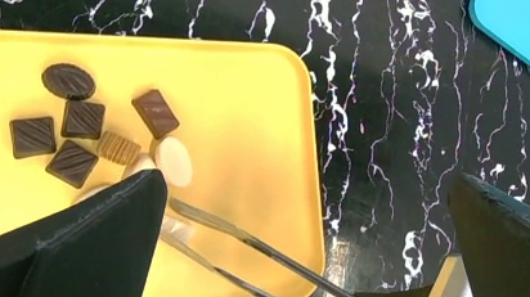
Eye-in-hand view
the ridged brown chocolate @ [70, 81] horizontal side vs hand:
left
gripper advance to level with the tray @ [238, 97]:
20.8cm
fingertip approach offset of the ridged brown chocolate @ [70, 81]:
16.7cm
